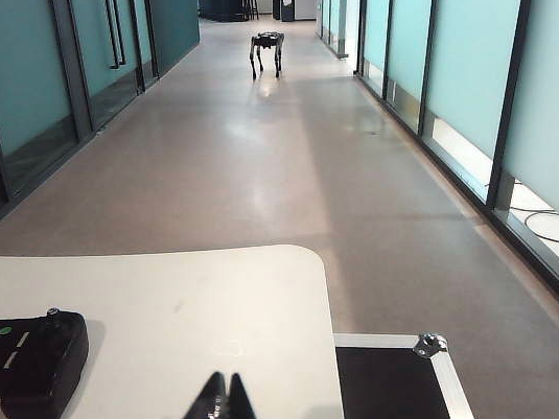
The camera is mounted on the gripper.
* **which farther the point at <488, 130> vs the point at <459, 125>:** The point at <459, 125>.
* **depth reading for the point at <134, 418>:** 0.4 m.
* **shallower of the point at <550, 77> and the point at <79, 237>:** The point at <550, 77>.
* **Euclidean the point at <487, 2>–the point at <488, 130>:** 0.6 m.
* **spatial distance the point at <134, 418> to the point at <9, 211>:** 2.5 m.
* **the point at <487, 2> depth value:** 2.4 m.
* **range to the point at <9, 211>:** 2.5 m.
